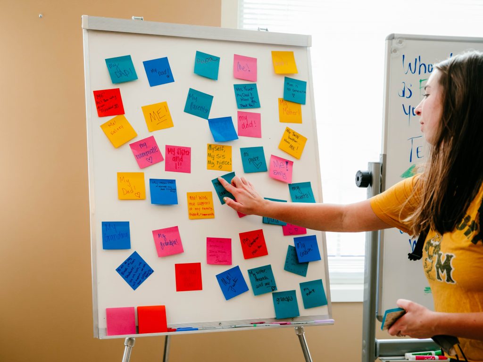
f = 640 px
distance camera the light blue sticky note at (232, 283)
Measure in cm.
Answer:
That's 186.1 centimetres.
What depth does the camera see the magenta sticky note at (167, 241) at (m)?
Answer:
Roughly 1.820 metres from the viewpoint.
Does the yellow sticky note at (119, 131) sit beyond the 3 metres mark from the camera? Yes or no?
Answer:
No
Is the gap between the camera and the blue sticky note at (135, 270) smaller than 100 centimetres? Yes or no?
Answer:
No
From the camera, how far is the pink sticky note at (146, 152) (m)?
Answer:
Close to 1.827 metres.
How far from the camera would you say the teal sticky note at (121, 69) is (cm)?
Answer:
It's roughly 182.2 centimetres from the lens.
